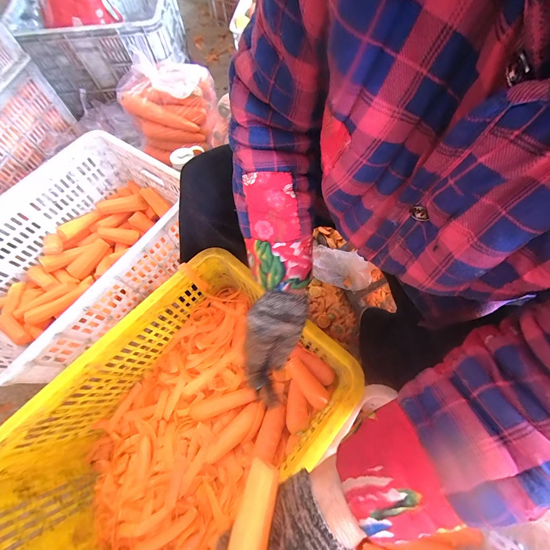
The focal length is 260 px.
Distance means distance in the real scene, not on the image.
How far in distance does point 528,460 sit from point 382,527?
0.365 ft

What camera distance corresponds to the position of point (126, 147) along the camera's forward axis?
63.3 cm

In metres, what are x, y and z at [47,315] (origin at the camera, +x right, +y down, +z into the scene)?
(-0.521, 0.092, 0.595)

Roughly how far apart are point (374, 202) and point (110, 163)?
78.0 centimetres

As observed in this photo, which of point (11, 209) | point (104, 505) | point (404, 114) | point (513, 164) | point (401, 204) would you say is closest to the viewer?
point (513, 164)

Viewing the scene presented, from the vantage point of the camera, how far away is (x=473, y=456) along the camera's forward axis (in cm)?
18.7

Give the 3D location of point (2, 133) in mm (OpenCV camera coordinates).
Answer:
(-760, -395, 725)

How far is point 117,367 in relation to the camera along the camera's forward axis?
0.48 meters

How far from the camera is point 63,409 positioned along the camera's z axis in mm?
435

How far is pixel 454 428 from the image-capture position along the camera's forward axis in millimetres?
200

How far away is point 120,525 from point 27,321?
46.3 cm

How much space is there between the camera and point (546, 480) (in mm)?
170

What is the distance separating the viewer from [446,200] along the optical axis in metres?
0.17

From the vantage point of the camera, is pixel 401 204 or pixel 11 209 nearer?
pixel 401 204

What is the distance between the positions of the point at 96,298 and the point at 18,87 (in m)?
0.75

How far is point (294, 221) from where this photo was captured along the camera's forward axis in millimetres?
309

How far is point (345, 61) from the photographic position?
0.15 metres

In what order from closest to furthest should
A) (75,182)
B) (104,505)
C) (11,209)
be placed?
(104,505) → (11,209) → (75,182)

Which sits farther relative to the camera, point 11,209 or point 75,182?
point 75,182

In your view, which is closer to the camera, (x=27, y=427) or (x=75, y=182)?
(x=27, y=427)

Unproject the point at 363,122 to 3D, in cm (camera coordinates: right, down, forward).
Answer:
(5.9, -10.2, 17.3)

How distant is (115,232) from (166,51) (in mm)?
720

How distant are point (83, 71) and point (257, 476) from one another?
1338mm
